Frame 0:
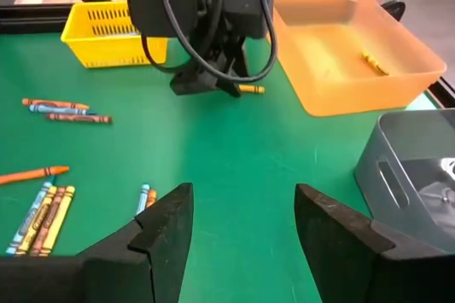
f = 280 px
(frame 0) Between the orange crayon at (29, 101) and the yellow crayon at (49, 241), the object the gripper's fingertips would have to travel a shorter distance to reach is the yellow crayon.
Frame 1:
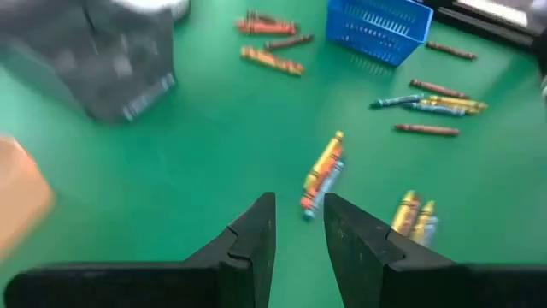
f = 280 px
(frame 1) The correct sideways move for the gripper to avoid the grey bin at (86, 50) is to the right.
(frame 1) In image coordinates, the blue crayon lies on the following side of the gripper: right.
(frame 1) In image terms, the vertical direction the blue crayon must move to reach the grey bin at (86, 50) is up.
